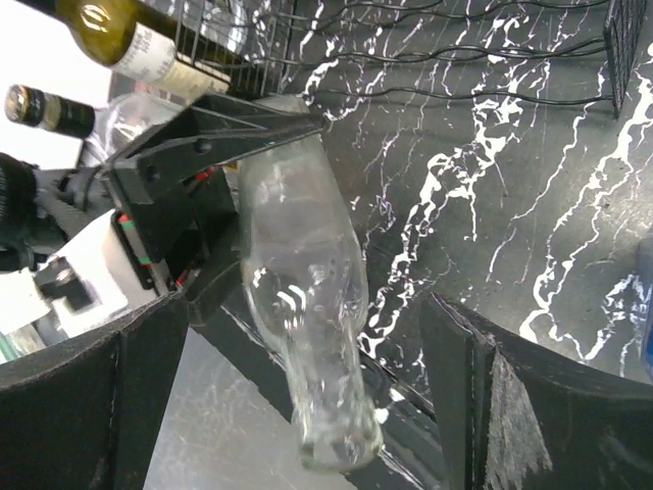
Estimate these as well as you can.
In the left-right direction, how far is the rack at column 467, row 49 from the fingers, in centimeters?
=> Right 14.6 centimetres.
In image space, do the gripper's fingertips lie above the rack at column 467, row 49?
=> No.
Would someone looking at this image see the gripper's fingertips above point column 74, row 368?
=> Yes.
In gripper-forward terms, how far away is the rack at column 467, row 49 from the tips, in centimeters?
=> 33.0 centimetres.
